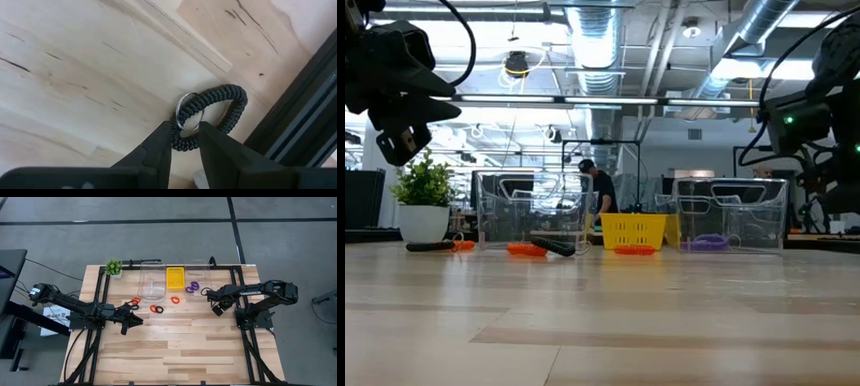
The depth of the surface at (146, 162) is 2.4 inches.
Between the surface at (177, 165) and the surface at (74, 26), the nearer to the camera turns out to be the surface at (74, 26).
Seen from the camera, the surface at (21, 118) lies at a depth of 3.8 inches.
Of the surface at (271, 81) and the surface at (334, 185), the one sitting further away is the surface at (271, 81).
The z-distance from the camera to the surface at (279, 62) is 5.4 inches.
